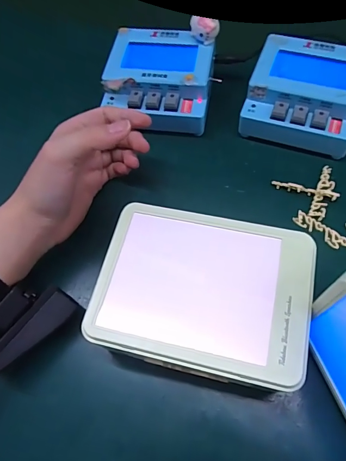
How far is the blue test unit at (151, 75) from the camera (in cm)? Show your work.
Edges: (100, 78), (212, 78)
Physical size ≈ 11.1 cm
Size in the image = 212 - 100 = 112 px
Focal length ≈ 350 px
Depth = focal length · physical size / size in the image = 350 · 11.1 / 112 = 34.7 cm
